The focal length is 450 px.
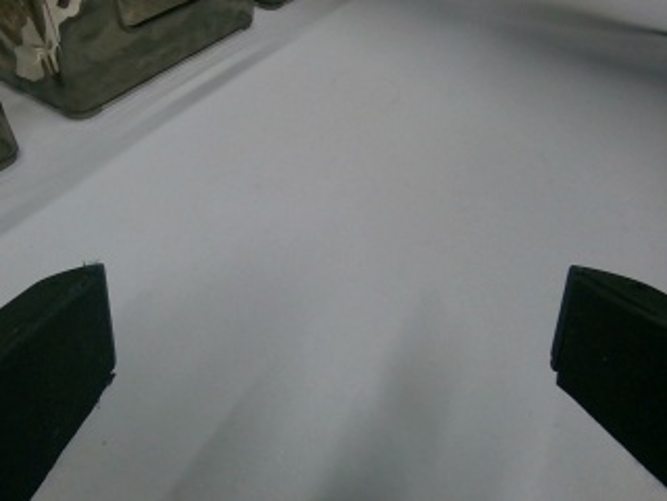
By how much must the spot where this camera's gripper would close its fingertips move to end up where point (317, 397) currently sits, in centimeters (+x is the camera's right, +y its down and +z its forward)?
(-0.4, 3.8, 2.7)

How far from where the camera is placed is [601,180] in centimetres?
24.5

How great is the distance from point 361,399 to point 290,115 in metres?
0.154

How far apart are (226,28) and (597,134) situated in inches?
8.99

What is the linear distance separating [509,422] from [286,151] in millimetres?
146

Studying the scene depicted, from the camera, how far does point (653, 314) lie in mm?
72

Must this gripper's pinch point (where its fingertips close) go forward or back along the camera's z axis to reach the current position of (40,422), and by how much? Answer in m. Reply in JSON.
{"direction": "back", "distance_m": 0.049}

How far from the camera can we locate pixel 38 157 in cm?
18.6

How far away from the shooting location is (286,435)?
0.433ft

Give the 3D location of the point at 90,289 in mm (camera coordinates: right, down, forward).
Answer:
(-43, 7, 77)

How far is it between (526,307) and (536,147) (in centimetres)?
11.5

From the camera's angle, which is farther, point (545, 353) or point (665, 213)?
point (665, 213)

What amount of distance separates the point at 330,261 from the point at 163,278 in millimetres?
63

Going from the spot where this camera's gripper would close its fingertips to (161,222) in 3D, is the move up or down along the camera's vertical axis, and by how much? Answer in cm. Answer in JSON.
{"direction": "up", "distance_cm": 1.9}

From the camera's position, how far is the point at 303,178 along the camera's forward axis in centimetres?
20.7

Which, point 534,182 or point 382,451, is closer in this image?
point 382,451

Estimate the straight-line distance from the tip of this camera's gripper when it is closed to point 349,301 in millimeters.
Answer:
55

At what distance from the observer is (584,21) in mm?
392

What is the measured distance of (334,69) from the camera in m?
0.277

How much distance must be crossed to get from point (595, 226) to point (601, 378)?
16.3cm

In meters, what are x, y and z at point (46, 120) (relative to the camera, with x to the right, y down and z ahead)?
(-0.136, -0.062, 0.202)

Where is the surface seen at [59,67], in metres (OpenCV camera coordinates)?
(-0.120, -0.080, 0.186)

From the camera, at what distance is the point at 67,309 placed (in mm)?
71

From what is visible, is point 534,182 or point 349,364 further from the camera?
point 534,182

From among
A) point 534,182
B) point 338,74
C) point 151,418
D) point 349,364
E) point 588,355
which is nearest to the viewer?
point 588,355

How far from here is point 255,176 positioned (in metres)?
0.202

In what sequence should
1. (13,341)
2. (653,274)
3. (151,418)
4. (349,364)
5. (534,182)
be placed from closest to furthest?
(13,341) < (151,418) < (349,364) < (653,274) < (534,182)
